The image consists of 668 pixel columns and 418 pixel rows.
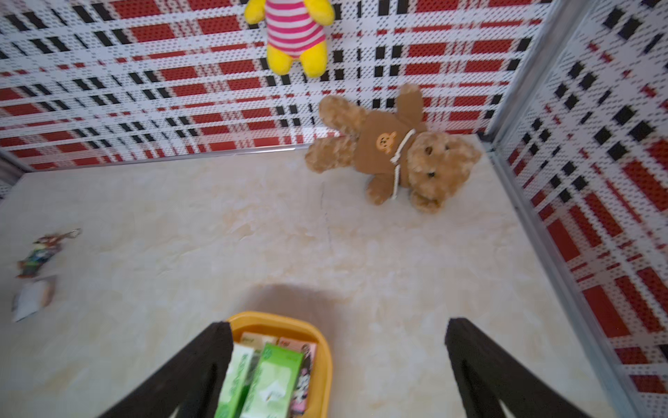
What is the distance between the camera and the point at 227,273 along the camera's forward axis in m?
0.424

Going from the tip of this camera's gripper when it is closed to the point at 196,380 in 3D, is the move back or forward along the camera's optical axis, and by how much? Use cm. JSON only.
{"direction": "back", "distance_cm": 2.0}

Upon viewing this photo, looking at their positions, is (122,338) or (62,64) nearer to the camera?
(122,338)

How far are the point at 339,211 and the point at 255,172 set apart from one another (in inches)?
9.13

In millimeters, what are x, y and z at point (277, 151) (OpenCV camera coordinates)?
(-145, -131, 601)

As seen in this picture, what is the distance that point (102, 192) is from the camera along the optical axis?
0.558 m

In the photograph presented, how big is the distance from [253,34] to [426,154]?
354 millimetres

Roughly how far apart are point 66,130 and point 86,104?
0.107 meters

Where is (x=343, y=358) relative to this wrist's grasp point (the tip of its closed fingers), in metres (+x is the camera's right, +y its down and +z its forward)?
(0.014, 0.154, 0.243)

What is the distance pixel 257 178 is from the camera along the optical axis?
546 millimetres

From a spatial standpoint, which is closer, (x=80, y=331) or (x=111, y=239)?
(x=80, y=331)

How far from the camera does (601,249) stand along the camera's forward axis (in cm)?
36.5

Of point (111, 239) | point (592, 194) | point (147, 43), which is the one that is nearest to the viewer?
point (592, 194)

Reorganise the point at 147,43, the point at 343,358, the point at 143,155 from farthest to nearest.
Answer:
the point at 143,155
the point at 147,43
the point at 343,358

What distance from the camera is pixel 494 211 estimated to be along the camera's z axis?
1.497ft

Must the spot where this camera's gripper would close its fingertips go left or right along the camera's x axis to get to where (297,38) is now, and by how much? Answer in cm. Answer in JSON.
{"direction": "left", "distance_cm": 5.1}

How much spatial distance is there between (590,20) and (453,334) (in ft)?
1.678

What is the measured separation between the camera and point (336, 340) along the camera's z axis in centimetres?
35.1

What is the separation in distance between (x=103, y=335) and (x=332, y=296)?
37.8cm

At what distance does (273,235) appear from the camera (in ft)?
1.505

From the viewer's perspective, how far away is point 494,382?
0.227 ft

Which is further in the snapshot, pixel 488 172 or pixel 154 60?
pixel 488 172

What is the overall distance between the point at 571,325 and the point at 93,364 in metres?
0.734

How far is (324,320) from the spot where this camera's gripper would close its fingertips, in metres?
0.296

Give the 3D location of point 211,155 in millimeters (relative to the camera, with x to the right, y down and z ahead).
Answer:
(-322, -125, 614)

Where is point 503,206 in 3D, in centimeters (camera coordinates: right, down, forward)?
(33.6, 0.0, 46.2)

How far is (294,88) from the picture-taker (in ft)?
1.600
